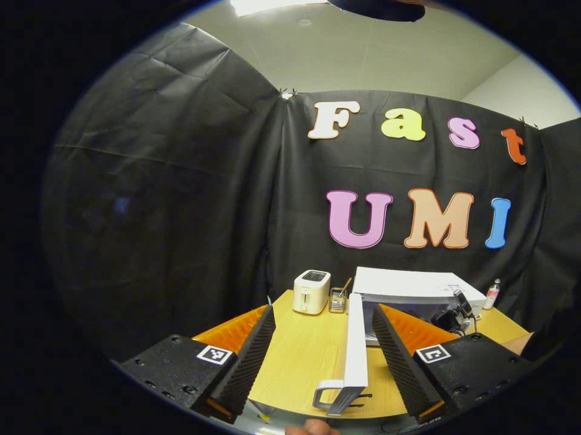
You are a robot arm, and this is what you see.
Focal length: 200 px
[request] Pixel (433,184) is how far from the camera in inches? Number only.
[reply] 27.5
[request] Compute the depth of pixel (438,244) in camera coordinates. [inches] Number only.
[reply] 26.9
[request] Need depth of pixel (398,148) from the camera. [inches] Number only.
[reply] 30.7
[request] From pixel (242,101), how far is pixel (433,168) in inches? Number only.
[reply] 36.9
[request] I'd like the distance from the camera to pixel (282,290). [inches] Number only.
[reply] 40.2
